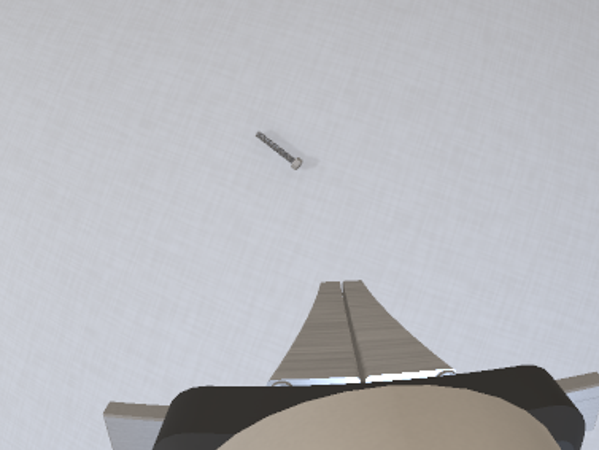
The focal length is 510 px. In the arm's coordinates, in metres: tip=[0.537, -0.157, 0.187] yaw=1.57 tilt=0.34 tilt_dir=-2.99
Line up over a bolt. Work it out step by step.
Bolt: pixel (280, 151)
Where the gripper would land: (341, 283)
Error right in the picture ~ -0.031 m
Error up in the picture ~ 0.076 m
Picture right, in the arm's axes = (cos(yaw), sin(yaw)) = (cos(1.57), sin(1.57)) = (0.001, 1.000)
Picture up, in the arm's axes = (-sin(yaw), cos(yaw)) = (-1.000, 0.001)
Move = error right * picture right + error up * picture up = -0.031 * (0.001, 1.000) + 0.076 * (-1.000, 0.001) = (-0.076, -0.031) m
Goal = tip + move = (0.537, -0.157) + (-0.076, -0.031) = (0.461, -0.188) m
Length of the move = sqrt((-0.076)**2 + (-0.031)**2) = 0.082 m
Lined up already (within 0.02 m)? 0.082 >= 0.02, so no
